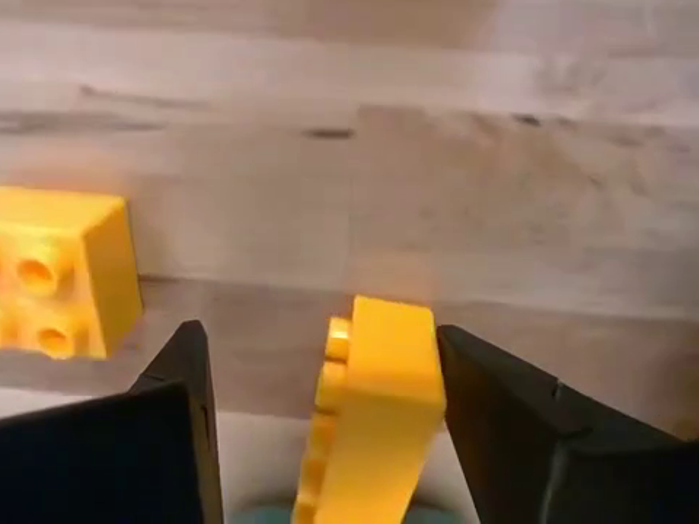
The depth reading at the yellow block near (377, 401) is 9 cm.
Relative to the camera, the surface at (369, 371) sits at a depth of 9 cm.
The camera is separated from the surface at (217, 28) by 9 cm.
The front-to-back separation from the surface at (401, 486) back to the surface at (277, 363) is 3 cm.
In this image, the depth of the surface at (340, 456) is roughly 10 cm.
